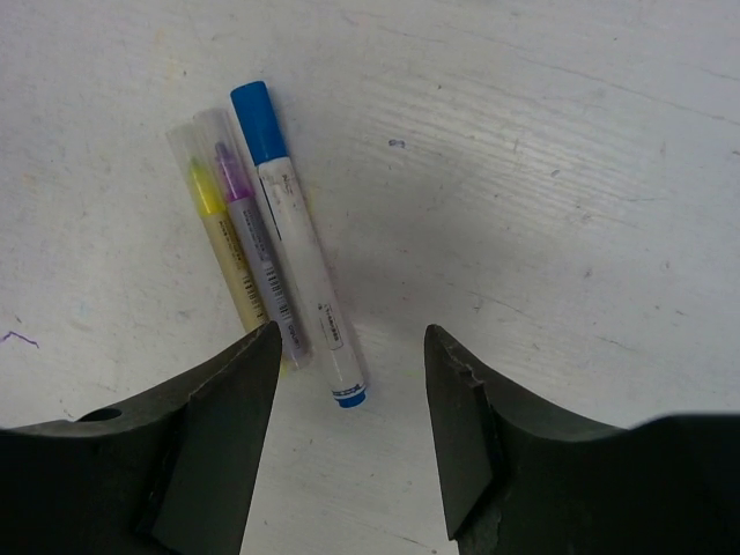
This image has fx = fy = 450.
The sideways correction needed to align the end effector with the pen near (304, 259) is 2.2 cm to the left.
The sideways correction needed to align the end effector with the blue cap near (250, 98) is 4.2 cm to the left.
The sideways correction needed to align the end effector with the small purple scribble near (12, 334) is 18.6 cm to the left.
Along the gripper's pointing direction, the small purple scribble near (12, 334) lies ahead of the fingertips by 4.8 cm.
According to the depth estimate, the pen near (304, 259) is 19.4 cm from the camera.
